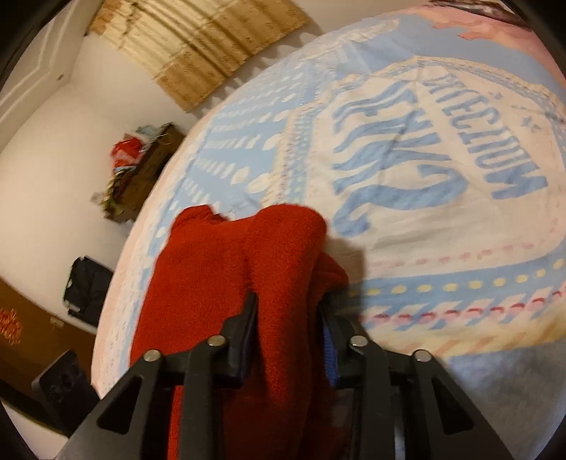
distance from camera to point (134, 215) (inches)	65
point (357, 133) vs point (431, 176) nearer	point (431, 176)
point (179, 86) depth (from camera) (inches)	61
